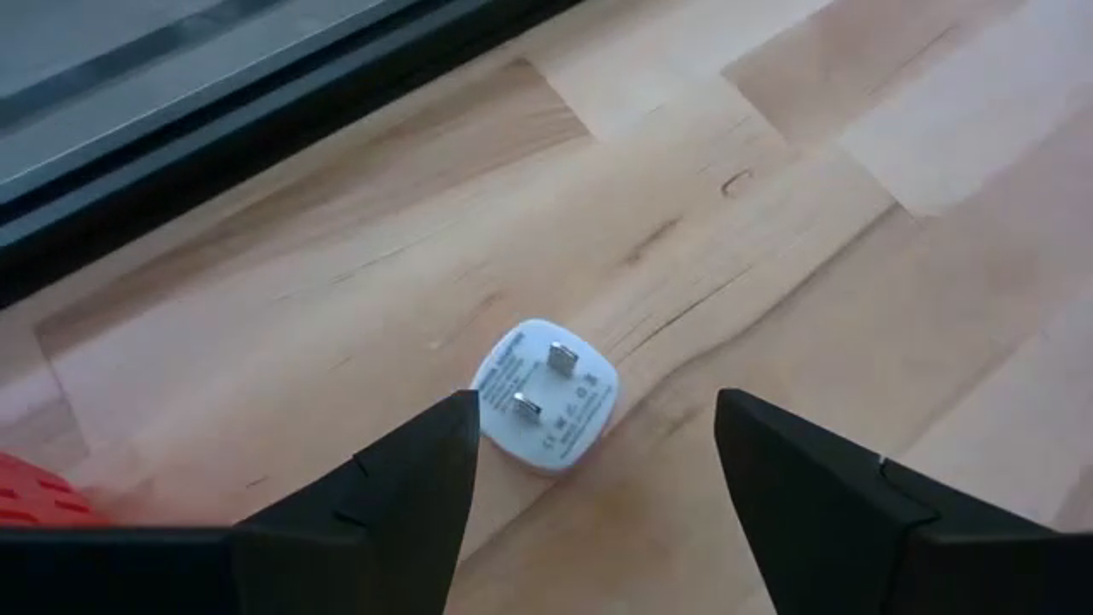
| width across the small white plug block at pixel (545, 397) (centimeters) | 3.0 |
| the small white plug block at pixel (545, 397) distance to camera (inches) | 4.7 |
